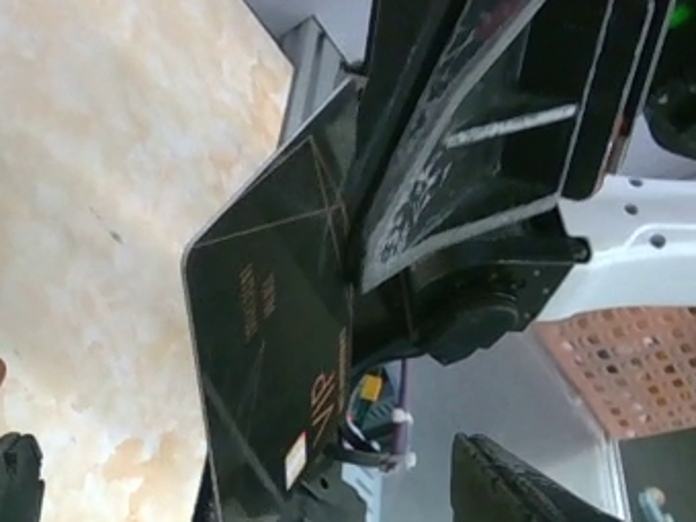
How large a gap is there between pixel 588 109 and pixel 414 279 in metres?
0.211

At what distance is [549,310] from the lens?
1.452 feet

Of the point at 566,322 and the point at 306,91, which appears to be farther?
the point at 566,322

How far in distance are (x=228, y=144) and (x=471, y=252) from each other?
17.9cm

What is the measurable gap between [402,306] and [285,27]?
1.154 ft

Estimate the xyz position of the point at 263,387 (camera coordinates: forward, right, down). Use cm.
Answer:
(15.2, -1.5, 2.2)

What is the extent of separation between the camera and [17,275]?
33.4cm

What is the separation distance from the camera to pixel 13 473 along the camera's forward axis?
123mm

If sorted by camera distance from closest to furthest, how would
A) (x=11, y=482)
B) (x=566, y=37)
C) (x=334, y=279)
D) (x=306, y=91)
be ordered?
1. (x=11, y=482)
2. (x=334, y=279)
3. (x=566, y=37)
4. (x=306, y=91)

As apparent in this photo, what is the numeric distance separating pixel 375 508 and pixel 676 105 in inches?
10.89

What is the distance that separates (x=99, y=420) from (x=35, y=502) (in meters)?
0.210

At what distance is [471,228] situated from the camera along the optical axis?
209 mm

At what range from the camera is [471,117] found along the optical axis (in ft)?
0.650

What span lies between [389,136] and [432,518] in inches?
16.41

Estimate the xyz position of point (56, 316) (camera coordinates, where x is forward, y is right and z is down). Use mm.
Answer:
(343, -117, 22)

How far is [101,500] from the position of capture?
1.063ft

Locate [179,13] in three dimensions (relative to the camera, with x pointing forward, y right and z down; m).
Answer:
(0.536, -0.103, -0.148)

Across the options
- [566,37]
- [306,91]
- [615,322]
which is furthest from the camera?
[615,322]

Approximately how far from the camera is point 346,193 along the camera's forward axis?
176 mm

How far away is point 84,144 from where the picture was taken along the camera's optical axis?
1.328ft

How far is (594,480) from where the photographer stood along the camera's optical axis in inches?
35.03

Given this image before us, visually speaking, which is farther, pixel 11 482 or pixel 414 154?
pixel 414 154

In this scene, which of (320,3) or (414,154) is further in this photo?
(320,3)
